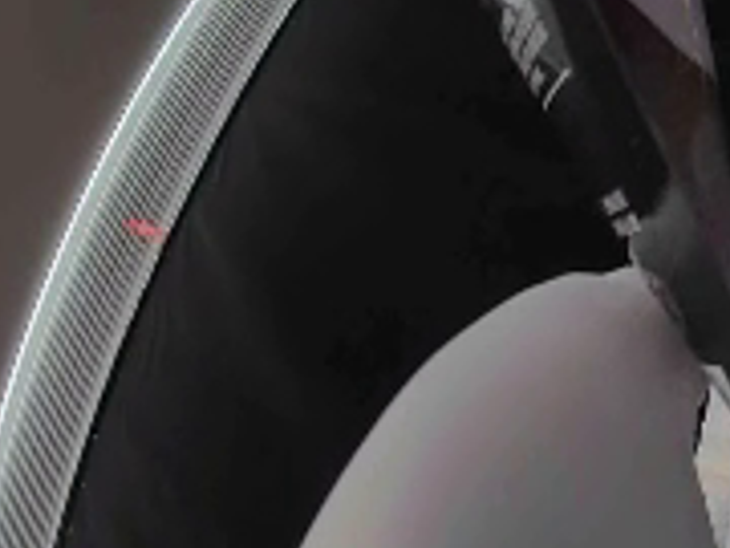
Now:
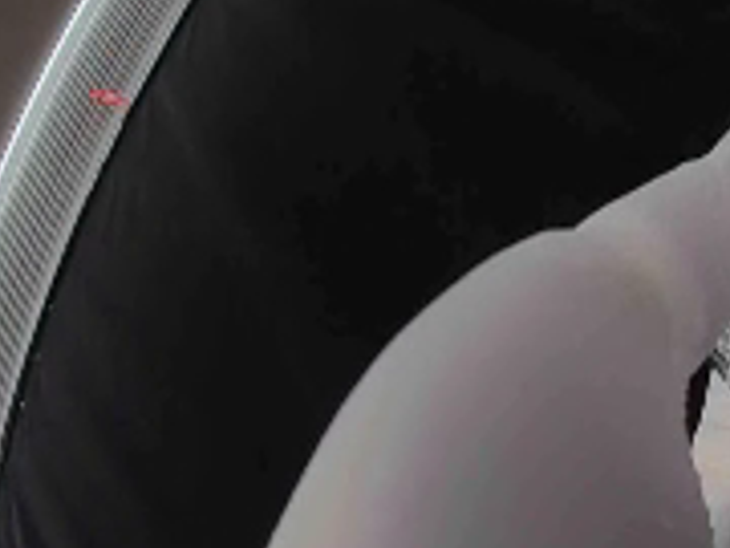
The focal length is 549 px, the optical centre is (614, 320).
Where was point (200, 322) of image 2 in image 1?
[239, 462]
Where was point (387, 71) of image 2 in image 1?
[417, 197]
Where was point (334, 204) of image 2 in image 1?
[369, 342]
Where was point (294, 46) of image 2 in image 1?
[323, 173]
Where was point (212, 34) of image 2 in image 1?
[244, 161]
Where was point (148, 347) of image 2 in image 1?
[188, 484]
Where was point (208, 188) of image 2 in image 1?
[244, 322]
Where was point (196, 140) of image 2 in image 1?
[231, 271]
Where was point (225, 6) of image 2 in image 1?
[255, 131]
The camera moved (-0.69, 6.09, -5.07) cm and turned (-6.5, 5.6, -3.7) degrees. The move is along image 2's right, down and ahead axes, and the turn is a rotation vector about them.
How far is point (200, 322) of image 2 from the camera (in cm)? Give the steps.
Match in image 1: (239, 462)
Lens distortion: too large to triangulate
Depth: about 81.8 cm
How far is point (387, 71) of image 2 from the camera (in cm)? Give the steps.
Match in image 1: (417, 197)
Lens distortion: too large to triangulate
Depth: about 86.8 cm
